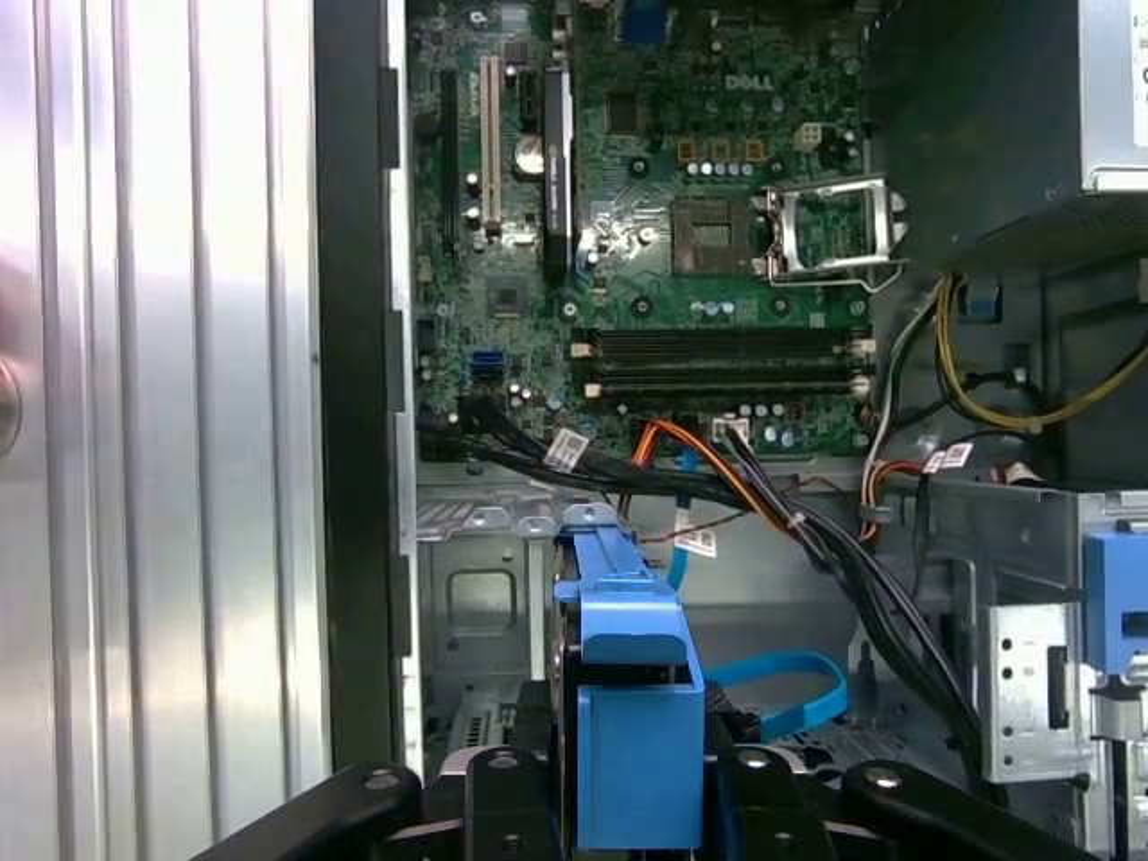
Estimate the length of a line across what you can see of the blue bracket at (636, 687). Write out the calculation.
Real span: about 2.1 cm
Endpoints: (578, 693), (703, 682)
Span in the image = sqrt((703 - 578)^2 + (693 - 682)^2) = 125 px
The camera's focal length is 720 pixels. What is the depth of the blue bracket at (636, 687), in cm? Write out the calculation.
Depth = focal length * real span / span in the image = 720 * 2.1 / 125 = 12.1 cm
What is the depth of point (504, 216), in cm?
37.2
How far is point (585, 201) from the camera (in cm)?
37.8
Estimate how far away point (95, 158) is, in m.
0.381
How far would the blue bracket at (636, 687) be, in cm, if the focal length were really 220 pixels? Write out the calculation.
Depth = focal length * real span / span in the image = 220 * 2.1 / 125 = 3.7 cm
